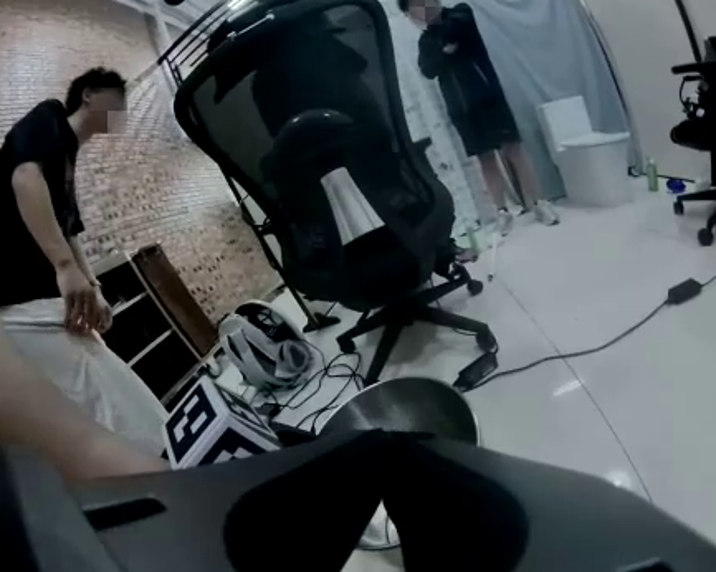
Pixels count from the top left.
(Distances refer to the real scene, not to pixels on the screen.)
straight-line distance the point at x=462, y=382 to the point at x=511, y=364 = 15.0 cm
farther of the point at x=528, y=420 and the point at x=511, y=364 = the point at x=511, y=364
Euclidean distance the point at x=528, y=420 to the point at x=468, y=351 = 30.4 cm
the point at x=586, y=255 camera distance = 80.3 cm
